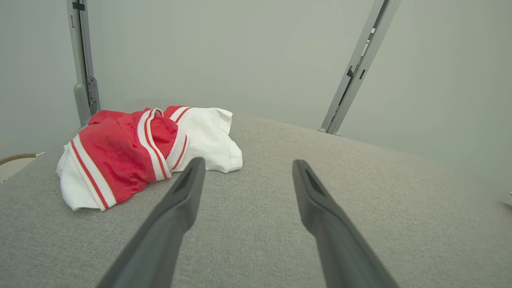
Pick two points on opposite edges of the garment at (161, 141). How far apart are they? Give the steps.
Actual span ≈ 23.9 cm
Edges: (58, 174), (230, 121)
Apparent span = sqrt((230 - 58)^2 + (174 - 121)^2) = 180 px
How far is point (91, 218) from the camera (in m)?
0.230
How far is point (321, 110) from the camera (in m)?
0.898
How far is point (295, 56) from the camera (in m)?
0.800
